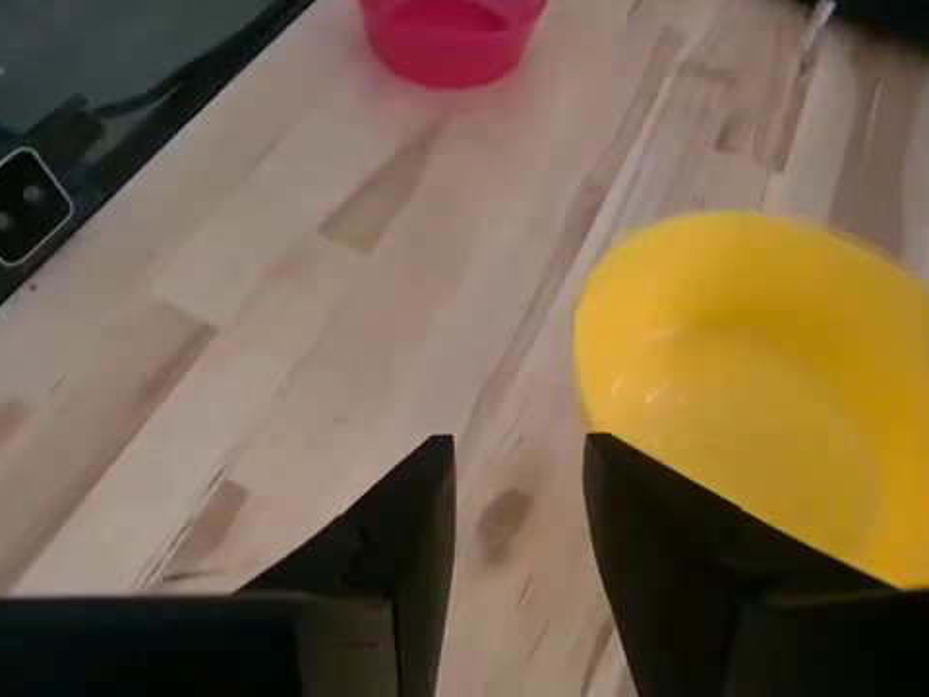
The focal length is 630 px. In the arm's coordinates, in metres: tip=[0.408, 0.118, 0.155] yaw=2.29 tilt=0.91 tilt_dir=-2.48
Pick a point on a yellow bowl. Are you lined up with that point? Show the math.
Yellow bowl: pixel (759, 335)
Where the gripper would land if it went straight down: (466, 613)
Error right in the image: about 0.090 m
Error up in the image: about 0.071 m
Image right, in the arm's axes = (cos(yaw), sin(yaw)) = (cos(2.29), sin(2.29)) = (-0.659, 0.752)
Image up, in the arm's axes = (-sin(yaw), cos(yaw)) = (-0.752, -0.659)
Move = error right * image right + error up * image up = 0.090 * (-0.659, 0.752) + 0.071 * (-0.752, -0.659) = (-0.113, 0.021) m
New position = tip + move = (0.408, 0.118) + (-0.113, 0.021) = (0.295, 0.139) m
Length of the move = sqrt((-0.113)^2 + 0.021^2) = 0.115 m
Lined up (within 0.02 m)? 0.115 >= 0.02, so no
